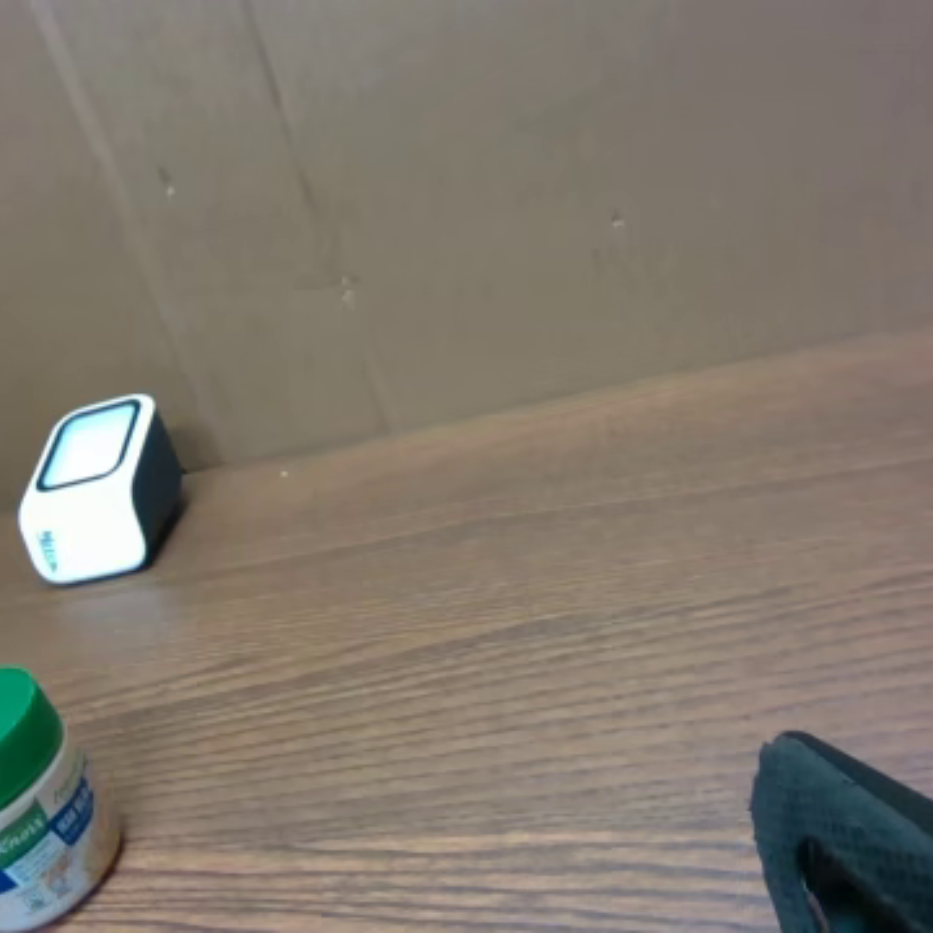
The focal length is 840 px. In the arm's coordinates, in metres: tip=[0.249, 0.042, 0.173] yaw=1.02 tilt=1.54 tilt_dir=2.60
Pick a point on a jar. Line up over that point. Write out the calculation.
Jar: pixel (19, 830)
Spot straight below the gripper: below the image
Error right in the image ≈ -0.175 m
Error up in the image ≈ 0.144 m
Image right, in the arm's axes = (cos(yaw), sin(yaw)) = (cos(1.02), sin(1.02)) = (0.523, 0.852)
Image up, in the arm's axes = (-sin(yaw), cos(yaw)) = (-0.852, 0.523)
Move = error right × image right + error up × image up = -0.175 × (0.523, 0.852) + 0.144 × (-0.852, 0.523) = (-0.214, -0.074) m
Target = tip + move = (0.249, 0.042) + (-0.214, -0.074) = (0.035, -0.032) m
Distance to move = √((-0.214)² + (-0.074)²) = 0.226 m
Lined up before moving (within 0.02 m)? 0.226 ≥ 0.02, so no
